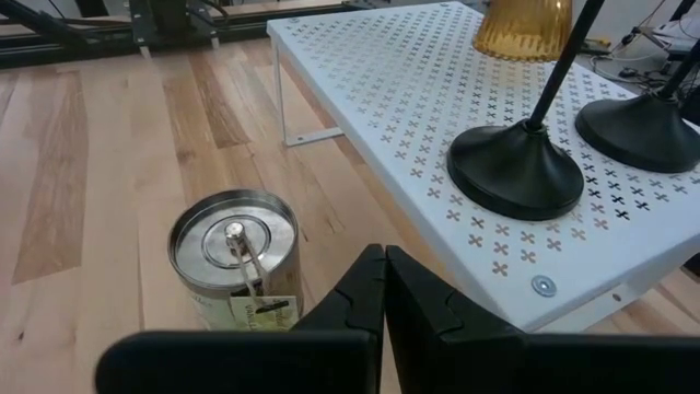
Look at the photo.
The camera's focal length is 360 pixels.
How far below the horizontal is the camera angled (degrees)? 45
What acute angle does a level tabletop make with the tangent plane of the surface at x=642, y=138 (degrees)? 24
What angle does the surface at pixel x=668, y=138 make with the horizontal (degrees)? 32
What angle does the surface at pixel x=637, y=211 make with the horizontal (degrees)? 0
